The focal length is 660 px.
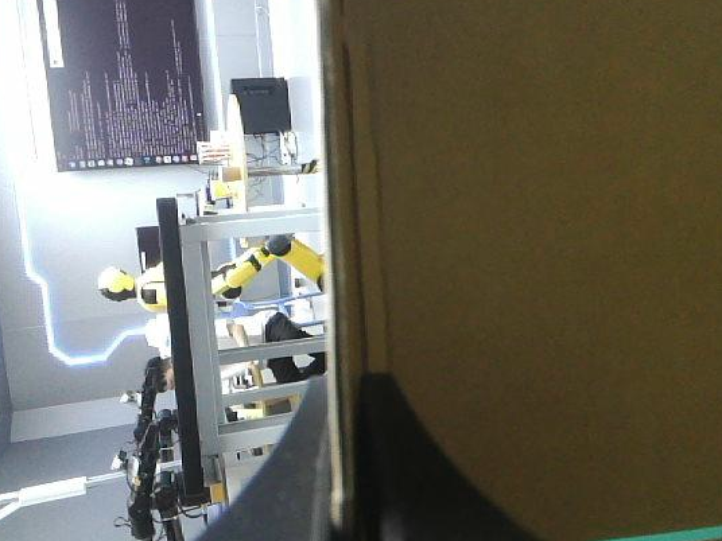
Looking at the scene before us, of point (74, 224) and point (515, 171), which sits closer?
point (515, 171)

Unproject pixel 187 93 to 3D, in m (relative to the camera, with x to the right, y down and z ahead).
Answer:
(-1.414, -1.451, 5.384)

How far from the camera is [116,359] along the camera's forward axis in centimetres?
552.1

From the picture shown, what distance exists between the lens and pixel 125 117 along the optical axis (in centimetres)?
528.4

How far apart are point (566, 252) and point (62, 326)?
5798mm

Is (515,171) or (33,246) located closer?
(515,171)

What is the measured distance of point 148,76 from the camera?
528.6cm

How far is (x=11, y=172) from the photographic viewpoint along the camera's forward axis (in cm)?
513.4

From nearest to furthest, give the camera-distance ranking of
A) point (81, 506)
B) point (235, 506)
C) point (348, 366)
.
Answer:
point (235, 506)
point (348, 366)
point (81, 506)

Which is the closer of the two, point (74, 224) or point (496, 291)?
point (496, 291)

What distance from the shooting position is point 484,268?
0.14m

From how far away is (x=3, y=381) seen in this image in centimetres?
531.8

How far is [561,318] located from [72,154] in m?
5.66

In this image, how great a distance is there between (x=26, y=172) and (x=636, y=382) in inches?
225.76

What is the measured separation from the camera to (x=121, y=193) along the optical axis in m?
5.37

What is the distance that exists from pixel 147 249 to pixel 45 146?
1383 mm

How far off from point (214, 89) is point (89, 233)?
155.7cm

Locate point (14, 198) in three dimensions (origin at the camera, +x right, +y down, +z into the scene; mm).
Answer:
(-2706, -564, 5161)

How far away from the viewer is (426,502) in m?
0.08

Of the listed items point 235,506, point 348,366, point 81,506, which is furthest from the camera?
point 81,506

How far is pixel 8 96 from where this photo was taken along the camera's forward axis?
5.06 m

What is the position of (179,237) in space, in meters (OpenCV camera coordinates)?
(-0.487, -0.089, 1.777)

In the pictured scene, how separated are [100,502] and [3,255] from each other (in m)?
2.07
